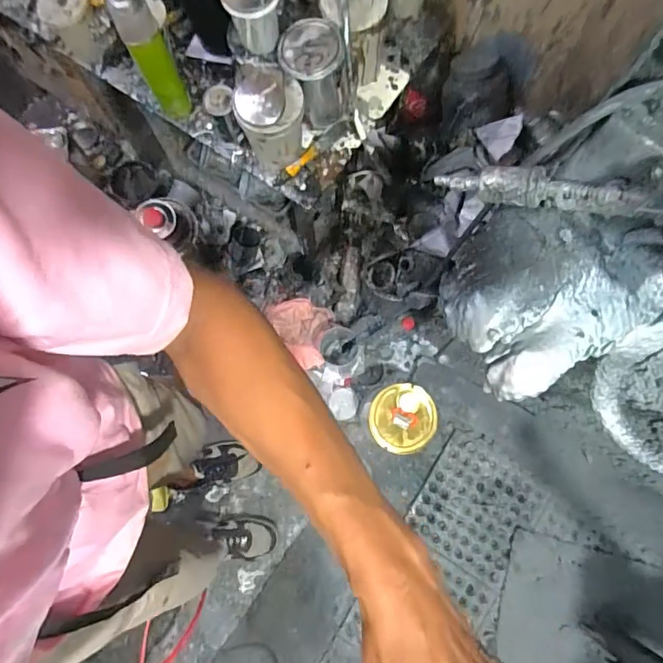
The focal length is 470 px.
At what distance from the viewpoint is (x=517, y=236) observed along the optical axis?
46.7cm

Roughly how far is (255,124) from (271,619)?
1.185m

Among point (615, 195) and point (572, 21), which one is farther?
point (572, 21)

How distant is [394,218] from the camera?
1139 millimetres

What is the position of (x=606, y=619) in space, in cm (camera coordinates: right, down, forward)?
(71.7, 75.1, 119.7)

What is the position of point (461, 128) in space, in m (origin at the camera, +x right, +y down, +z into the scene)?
(0.282, -0.440, 1.016)

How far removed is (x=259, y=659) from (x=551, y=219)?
4.146 feet

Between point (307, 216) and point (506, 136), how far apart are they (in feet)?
1.574

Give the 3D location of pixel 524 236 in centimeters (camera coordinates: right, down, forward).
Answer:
(19.2, -9.4, 46.5)

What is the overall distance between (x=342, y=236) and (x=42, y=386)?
1.110 meters

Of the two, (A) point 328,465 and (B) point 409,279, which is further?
(B) point 409,279

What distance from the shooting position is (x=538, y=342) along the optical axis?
46.9 centimetres

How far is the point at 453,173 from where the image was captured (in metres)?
1.016

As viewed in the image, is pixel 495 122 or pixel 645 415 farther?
pixel 495 122

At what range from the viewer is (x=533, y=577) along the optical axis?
4.008ft

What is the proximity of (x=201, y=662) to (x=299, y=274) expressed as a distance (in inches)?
41.46

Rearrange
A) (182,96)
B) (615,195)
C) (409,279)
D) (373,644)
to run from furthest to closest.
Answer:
(409,279) → (182,96) → (615,195) → (373,644)

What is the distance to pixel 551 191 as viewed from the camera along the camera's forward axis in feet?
1.494

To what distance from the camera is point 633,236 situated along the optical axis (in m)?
0.463

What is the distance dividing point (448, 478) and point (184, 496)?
734mm

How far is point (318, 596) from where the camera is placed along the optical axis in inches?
48.91

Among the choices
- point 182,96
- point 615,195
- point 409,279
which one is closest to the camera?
point 615,195

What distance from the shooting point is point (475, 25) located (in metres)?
0.953
